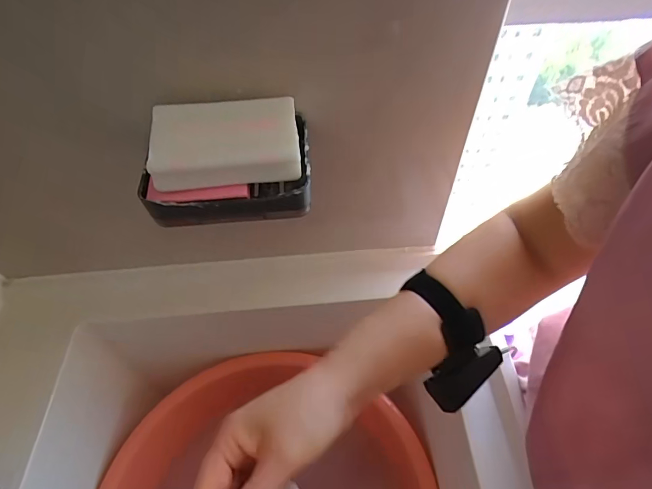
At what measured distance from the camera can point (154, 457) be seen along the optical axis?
1.604 feet

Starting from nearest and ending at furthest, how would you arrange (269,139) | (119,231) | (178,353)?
1. (269,139)
2. (119,231)
3. (178,353)

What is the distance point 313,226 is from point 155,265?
0.202 metres

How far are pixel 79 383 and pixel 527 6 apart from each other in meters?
0.683

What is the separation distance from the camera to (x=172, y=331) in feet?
1.709

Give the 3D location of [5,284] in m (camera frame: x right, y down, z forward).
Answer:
(-0.388, 0.048, 0.504)

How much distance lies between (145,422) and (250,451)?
28.0cm

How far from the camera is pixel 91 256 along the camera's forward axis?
505mm

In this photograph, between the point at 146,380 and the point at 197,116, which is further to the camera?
the point at 146,380

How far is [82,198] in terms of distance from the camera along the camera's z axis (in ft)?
1.527

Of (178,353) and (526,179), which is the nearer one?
(526,179)

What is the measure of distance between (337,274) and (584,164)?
304 mm

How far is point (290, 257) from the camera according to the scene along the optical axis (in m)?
0.518

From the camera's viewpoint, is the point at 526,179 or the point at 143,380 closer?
the point at 526,179

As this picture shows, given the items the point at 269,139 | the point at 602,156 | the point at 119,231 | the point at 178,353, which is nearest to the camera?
the point at 602,156

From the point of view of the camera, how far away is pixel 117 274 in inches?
20.04

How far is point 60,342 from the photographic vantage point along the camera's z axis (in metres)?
0.529

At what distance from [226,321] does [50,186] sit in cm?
24.6

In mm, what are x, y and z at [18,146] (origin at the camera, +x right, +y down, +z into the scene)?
(-319, -102, 433)

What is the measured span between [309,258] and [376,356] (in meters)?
0.233

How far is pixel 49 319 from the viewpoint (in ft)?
1.687

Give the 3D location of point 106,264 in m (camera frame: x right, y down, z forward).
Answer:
(-0.269, 0.025, 0.509)

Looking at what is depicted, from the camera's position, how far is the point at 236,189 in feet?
1.045
